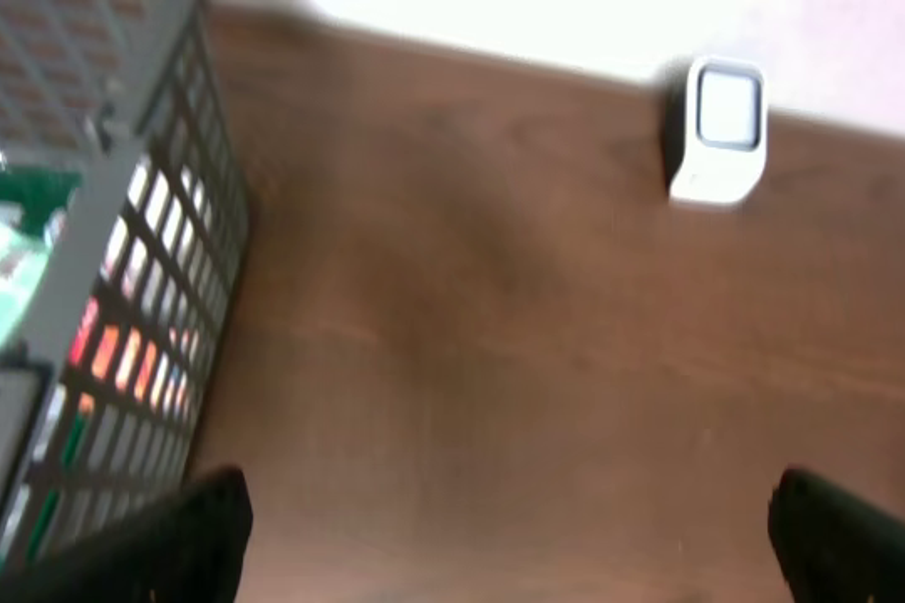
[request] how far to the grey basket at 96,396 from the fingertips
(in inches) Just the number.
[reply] 8.4
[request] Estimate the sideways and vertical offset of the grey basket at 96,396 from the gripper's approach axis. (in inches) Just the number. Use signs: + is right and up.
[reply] (-6.7, -2.4)
